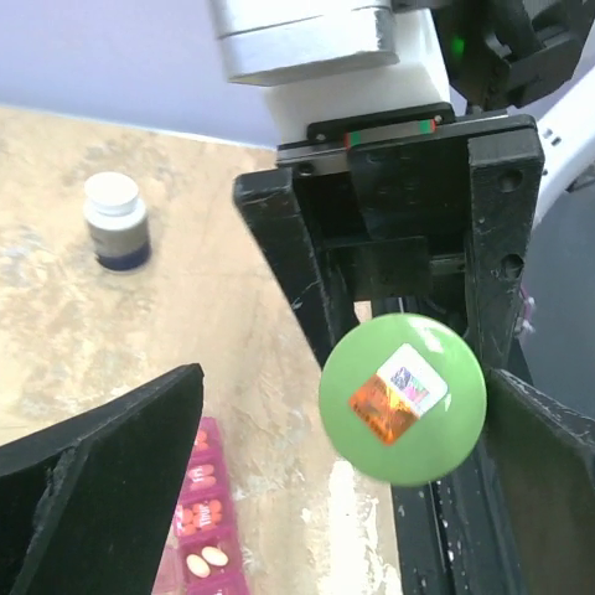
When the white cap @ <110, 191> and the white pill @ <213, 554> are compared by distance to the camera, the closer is the white pill.
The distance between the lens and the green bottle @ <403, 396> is 14 cm.
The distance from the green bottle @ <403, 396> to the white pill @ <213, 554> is 27 cm.
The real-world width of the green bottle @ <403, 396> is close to 5 cm.
